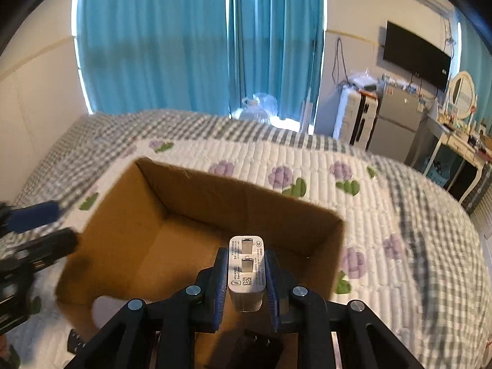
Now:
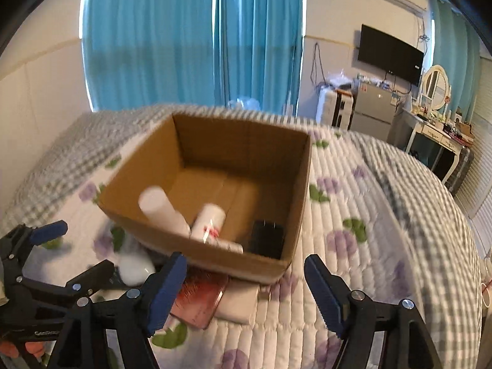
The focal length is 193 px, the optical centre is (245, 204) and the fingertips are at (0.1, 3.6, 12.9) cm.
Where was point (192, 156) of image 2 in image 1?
[174, 208]
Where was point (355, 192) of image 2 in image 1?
[381, 281]
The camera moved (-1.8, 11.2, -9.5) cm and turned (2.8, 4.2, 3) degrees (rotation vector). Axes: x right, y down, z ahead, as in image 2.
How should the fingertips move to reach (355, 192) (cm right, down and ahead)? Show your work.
In image 1: (381, 281)
Lens distortion: too large to triangulate
Depth by eye ≈ 28.4 cm
Right of the camera ≈ 18.2 cm
Down from the camera ≈ -1.9 cm
Offset = (right, down, depth) - fingertips = (18.2, -1.9, 28.4) - (0.1, 3.6, 12.9) = (18.1, -5.5, 15.5) cm
Between the fingers? no
